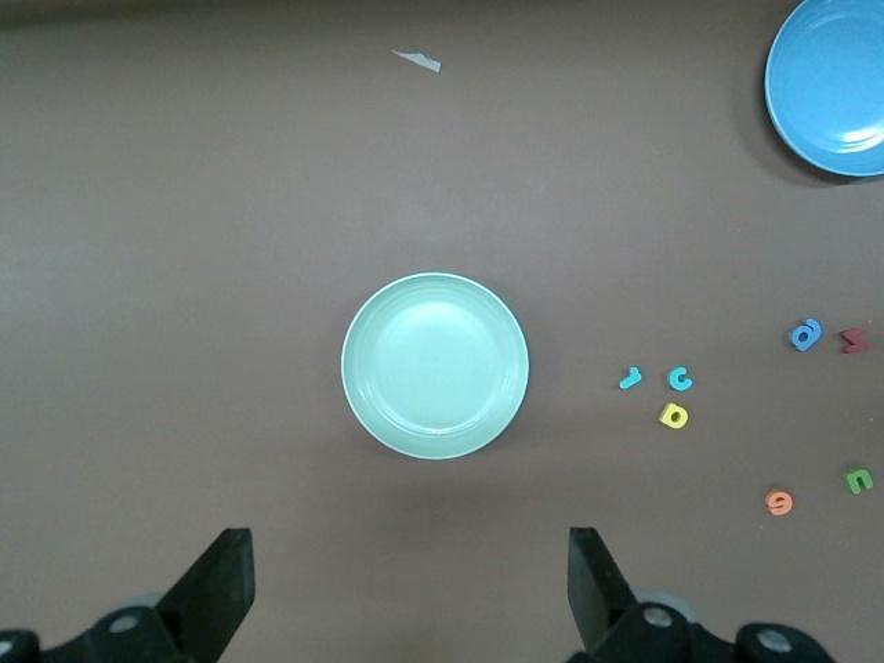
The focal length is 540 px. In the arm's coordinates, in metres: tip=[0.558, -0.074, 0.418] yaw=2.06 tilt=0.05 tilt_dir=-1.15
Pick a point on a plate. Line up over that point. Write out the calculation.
Plate: pixel (434, 358)
Spot straight below the gripper: (454, 362)
Gap right in the picture ≈ -0.022 m
Gap up in the picture ≈ 0.005 m
Picture right, in the arm's axes = (cos(yaw), sin(yaw)) = (cos(2.06), sin(2.06)) = (-0.470, 0.883)
Picture up, in the arm's axes = (-sin(yaw), cos(yaw)) = (-0.883, -0.470)
Move = gap right * picture right + gap up * picture up = -0.022 * (-0.470, 0.883) + 0.005 * (-0.883, -0.470) = (0.006, -0.022) m
New position = tip + move = (0.558, -0.074) + (0.006, -0.022) = (0.564, -0.096) m
Distance to move = sqrt(0.006^2 + (-0.022)^2) = 0.023 m
Lined up to begin with (within 0.02 m)? 0.023 >= 0.02, so no
